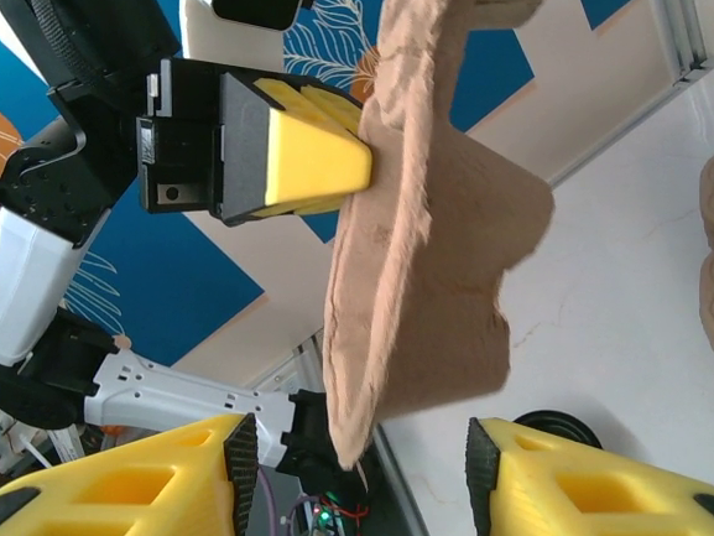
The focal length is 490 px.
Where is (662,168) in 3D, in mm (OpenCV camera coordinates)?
(405, -131, 639)

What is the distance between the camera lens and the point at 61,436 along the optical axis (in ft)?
2.452

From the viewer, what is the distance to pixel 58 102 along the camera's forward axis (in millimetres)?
258

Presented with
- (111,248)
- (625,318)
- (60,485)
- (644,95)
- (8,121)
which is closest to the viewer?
(60,485)

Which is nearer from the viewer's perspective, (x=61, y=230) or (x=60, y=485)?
(x=60, y=485)

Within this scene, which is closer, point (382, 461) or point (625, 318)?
point (625, 318)

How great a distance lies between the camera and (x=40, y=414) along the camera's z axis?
429mm

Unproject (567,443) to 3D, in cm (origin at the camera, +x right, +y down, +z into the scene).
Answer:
(3.4, 2.8, 7.8)

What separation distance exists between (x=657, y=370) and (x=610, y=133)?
19.63 inches

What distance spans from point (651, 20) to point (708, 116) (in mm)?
205

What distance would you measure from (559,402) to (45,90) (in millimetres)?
688

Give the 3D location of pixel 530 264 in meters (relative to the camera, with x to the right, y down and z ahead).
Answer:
(0.237, -0.005, 0.665)

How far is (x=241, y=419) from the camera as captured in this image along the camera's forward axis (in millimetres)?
87

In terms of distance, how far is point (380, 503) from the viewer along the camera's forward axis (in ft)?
1.780

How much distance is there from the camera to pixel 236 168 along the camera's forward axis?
186 mm

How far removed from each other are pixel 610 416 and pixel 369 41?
0.534m

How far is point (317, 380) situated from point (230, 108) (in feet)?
2.034

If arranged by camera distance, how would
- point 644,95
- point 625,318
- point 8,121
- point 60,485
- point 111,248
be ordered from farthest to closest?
point 644,95 > point 111,248 > point 8,121 > point 625,318 > point 60,485

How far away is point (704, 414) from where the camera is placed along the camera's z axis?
42.4 centimetres

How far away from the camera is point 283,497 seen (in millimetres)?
643

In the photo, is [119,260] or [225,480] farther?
[119,260]

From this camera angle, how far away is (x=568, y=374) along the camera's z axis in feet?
1.720

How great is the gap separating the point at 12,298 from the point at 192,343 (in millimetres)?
449
